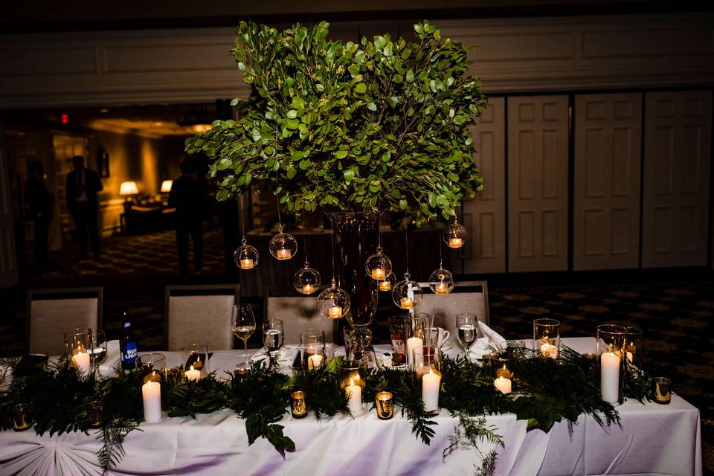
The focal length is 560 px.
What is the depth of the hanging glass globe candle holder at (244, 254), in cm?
193.1
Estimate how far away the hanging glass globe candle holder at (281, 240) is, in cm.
187.9
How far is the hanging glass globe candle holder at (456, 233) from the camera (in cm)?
197.2
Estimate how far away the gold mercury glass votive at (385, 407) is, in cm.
162.5
